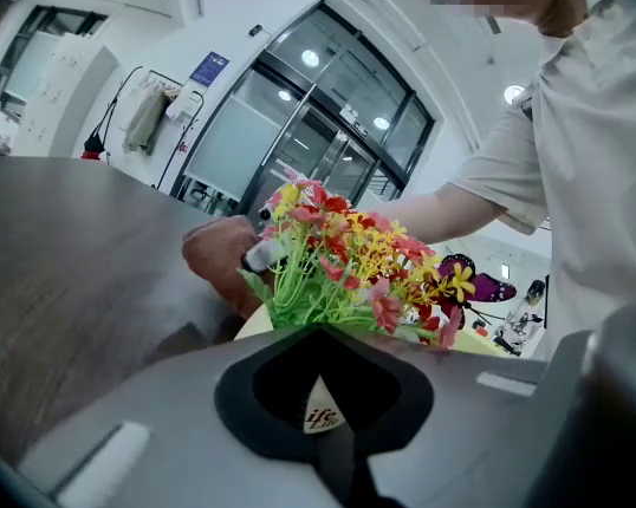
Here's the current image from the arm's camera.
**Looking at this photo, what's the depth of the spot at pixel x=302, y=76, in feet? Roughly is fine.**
6 ft

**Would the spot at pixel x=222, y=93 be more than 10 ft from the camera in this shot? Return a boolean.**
False

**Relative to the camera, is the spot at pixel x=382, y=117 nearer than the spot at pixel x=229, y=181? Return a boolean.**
False

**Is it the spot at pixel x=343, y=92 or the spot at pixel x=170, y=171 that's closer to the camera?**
The spot at pixel x=170, y=171

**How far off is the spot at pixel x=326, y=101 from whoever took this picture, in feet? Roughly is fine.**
7 ft

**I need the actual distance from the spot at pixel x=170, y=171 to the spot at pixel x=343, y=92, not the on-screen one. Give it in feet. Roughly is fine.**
9 ft

